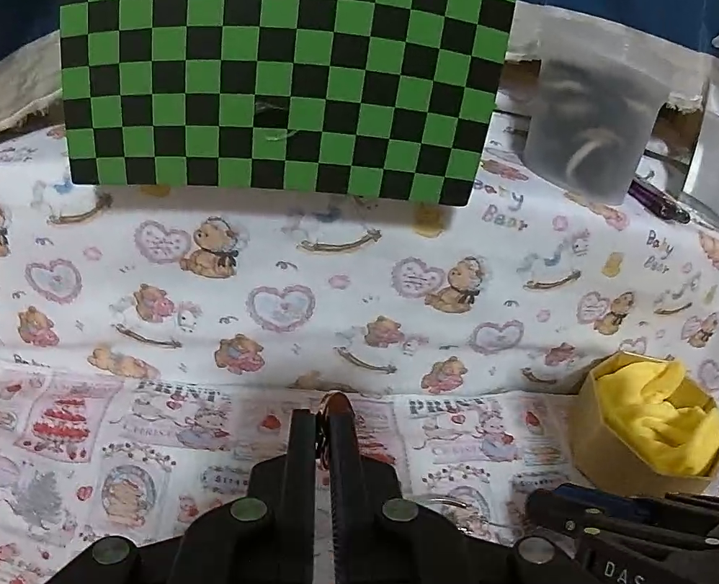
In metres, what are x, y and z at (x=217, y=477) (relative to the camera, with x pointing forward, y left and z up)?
(0.207, 0.072, -0.097)

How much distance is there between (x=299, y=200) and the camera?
0.20 metres

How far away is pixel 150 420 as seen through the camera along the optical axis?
8.81 inches

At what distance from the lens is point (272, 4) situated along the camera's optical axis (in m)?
0.13

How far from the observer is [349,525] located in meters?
0.07

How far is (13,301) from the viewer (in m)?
0.21

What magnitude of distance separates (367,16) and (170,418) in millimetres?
225

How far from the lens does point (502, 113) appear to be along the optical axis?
30.5cm

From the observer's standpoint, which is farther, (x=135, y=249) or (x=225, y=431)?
(x=225, y=431)

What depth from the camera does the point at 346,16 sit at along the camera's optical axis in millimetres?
137

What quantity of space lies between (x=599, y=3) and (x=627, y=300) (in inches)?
8.85

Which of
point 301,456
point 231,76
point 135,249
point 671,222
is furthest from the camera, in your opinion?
point 671,222

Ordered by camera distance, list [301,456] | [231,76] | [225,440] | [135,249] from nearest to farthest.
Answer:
[301,456], [231,76], [135,249], [225,440]

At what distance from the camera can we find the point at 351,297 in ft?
0.79

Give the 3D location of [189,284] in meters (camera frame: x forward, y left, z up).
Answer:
(0.223, 0.090, 0.004)

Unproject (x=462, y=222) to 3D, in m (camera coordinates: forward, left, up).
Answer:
(0.221, -0.053, 0.035)

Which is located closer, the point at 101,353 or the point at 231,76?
the point at 231,76

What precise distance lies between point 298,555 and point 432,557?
0.02 metres

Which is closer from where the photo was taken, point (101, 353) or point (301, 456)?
point (301, 456)

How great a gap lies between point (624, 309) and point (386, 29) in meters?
0.25

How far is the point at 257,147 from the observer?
16.3 cm

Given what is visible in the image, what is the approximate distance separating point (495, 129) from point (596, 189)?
94 millimetres

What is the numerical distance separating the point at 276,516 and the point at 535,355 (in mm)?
254
